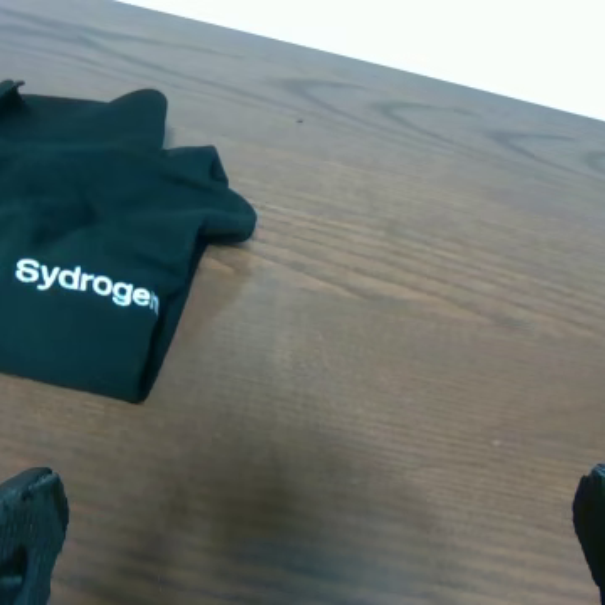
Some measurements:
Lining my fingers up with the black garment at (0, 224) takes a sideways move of 14.4 cm to the left.
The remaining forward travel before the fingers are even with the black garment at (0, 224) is 16.3 cm.
